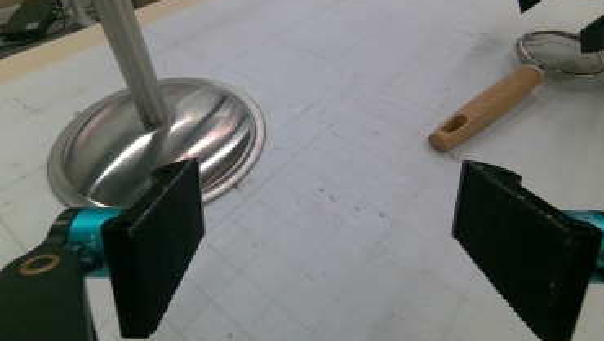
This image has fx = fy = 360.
The direct distance between the spot at pixel (495, 292) and the handle near (487, 108) works out to 135 mm.
The depth of the handle near (487, 108) is 255 mm.
The spot at pixel (324, 256) is at a depth of 192 mm.
The scene depth at the spot at pixel (583, 170) is 238 mm.
